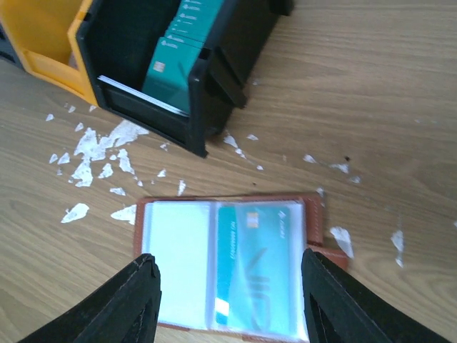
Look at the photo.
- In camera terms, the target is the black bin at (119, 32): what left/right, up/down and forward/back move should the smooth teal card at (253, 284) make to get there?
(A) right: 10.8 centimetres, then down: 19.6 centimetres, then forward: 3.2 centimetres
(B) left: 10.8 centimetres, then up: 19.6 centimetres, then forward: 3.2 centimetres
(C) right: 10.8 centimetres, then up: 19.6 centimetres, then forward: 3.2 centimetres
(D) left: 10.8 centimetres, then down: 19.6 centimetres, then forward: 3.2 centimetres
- B
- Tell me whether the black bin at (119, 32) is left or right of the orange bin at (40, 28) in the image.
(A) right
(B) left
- A
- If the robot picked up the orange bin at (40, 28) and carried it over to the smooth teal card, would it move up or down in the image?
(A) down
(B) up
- A
